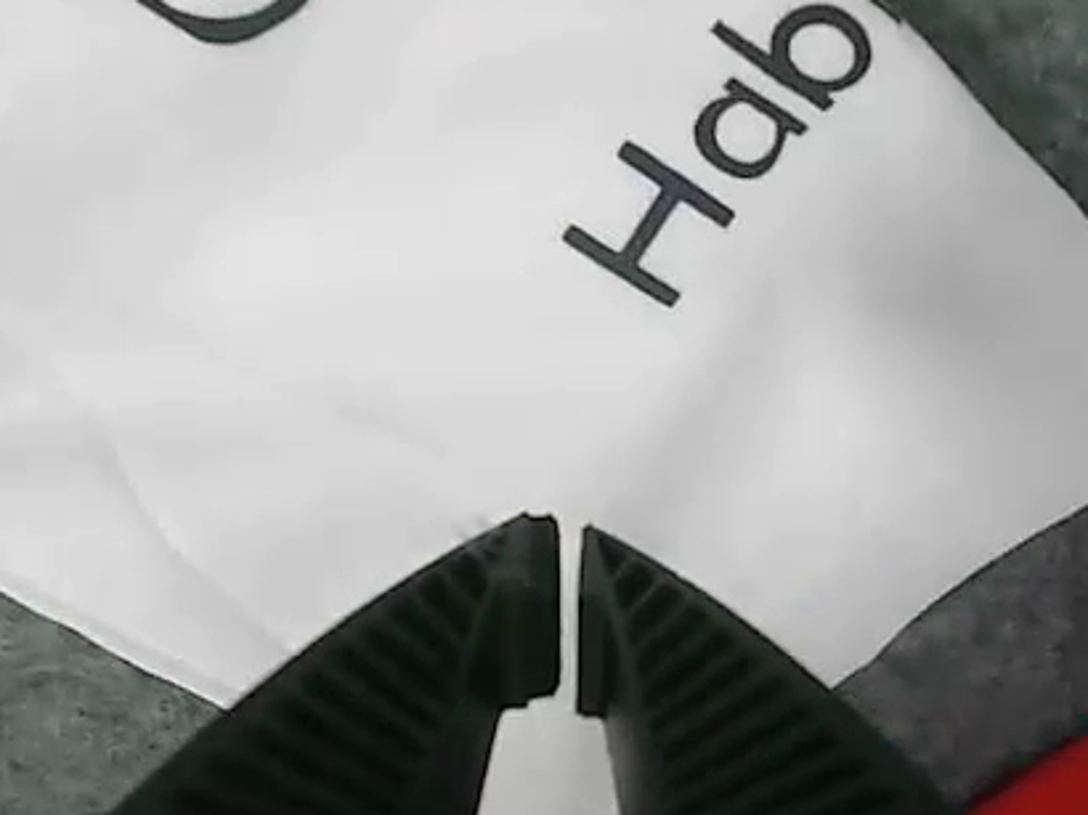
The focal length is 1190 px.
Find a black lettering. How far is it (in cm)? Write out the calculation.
Pixel: (741, 94)
Opposite edges: (712, 105), (776, 160)
Span in pixels = √((776 - 712)² + (160 - 105)²) = 84 px
True span ≈ 1.2 cm
Distance from the camera = focal length × true span / span in pixels = 1190 × 1.2 / 84 = 17.0 cm
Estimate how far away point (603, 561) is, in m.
0.125
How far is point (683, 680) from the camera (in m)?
0.105
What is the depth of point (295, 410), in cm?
18.1
